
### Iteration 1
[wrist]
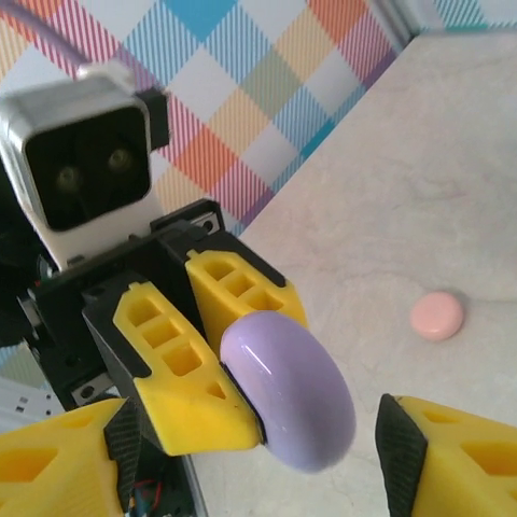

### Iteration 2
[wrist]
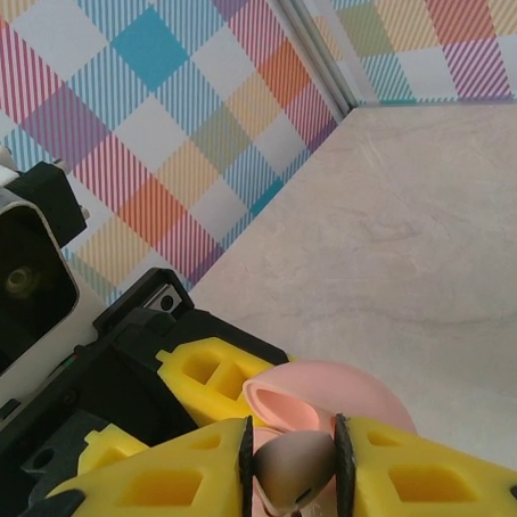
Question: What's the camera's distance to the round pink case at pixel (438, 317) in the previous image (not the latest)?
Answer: About 0.400 m

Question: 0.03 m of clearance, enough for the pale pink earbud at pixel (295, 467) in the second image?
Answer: Yes

